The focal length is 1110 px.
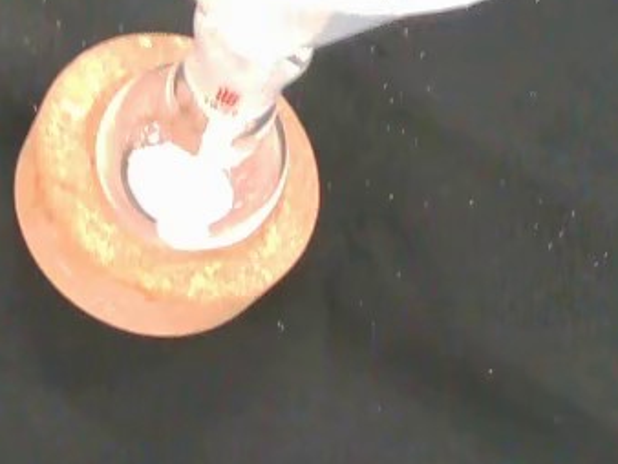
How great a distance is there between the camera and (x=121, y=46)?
29.8 cm

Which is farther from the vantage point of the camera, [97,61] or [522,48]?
[522,48]

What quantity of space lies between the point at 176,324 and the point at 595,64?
0.209 meters

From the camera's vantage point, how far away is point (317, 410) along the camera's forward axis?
31.8cm

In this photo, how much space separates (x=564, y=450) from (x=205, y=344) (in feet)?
0.402

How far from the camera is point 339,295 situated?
0.335 metres

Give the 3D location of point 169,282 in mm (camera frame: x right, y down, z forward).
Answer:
(-35, 13, 279)

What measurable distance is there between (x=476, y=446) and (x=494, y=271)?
60mm

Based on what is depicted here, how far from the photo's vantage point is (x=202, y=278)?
283 millimetres

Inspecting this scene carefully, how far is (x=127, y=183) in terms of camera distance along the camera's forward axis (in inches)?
11.03

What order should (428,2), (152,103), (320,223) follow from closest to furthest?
(428,2)
(152,103)
(320,223)

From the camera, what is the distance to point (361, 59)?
374 millimetres

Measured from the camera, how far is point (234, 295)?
0.286m

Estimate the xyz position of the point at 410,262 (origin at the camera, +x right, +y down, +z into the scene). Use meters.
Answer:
(0.032, 0.010, 0.352)

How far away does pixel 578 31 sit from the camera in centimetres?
42.5

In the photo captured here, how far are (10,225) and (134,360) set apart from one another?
0.049m

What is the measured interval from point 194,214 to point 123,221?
0.018 metres

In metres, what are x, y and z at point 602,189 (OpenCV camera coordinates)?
(0.103, -0.015, 0.401)

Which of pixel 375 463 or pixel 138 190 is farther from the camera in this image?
pixel 375 463

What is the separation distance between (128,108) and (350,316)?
0.315ft

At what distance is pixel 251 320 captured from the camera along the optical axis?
31.9 cm

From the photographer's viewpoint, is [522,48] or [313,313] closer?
[313,313]

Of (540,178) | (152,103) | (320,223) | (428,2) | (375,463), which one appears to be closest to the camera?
(428,2)
